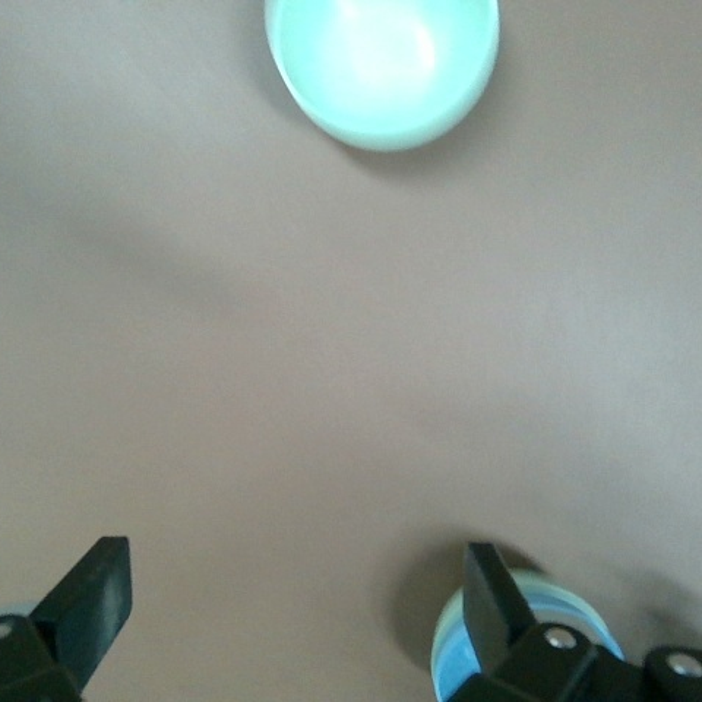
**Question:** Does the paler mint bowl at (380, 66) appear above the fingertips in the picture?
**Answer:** Yes.

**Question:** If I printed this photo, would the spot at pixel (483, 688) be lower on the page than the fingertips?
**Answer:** Yes.

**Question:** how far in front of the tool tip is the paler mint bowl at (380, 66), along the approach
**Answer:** 231 mm.

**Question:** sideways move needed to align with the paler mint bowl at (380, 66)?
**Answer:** 41 mm to the right.

